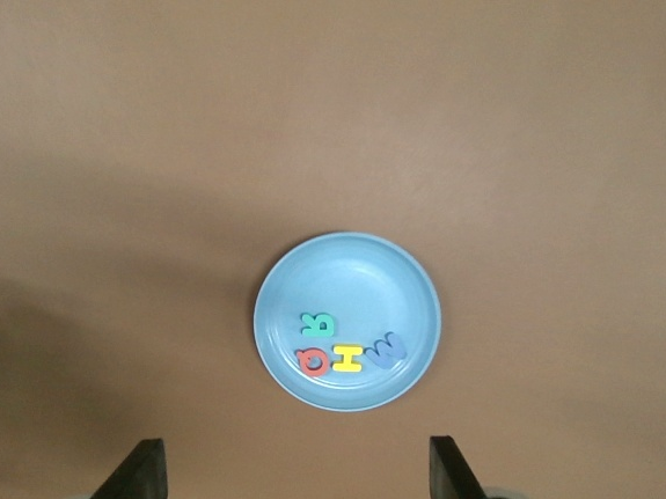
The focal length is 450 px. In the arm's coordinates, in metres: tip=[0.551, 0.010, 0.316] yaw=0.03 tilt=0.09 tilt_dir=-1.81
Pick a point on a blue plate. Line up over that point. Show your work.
Blue plate: at (346, 315)
Where the gripper would land: (321, 275)
Offset right in the picture ≈ 0.027 m
Offset up in the picture ≈ -0.045 m
Picture right, in the arm's axes = (cos(yaw), sin(yaw)) = (cos(0.03), sin(0.03)) = (1.000, 0.030)
Picture up, in the arm's axes = (-sin(yaw), cos(yaw)) = (-0.030, 1.000)
Move = offset right × picture right + offset up × picture up = 0.027 × (1.000, 0.030) + (-0.045) × (-0.030, 1.000) = (0.028, -0.044) m
Goal = tip + move = (0.551, 0.010) + (0.028, -0.044) = (0.579, -0.034) m
Length of the move = √(0.028² + (-0.044)²) = 0.052 m
Already lined up (within 0.02 m)? 0.052 ≥ 0.02, so no
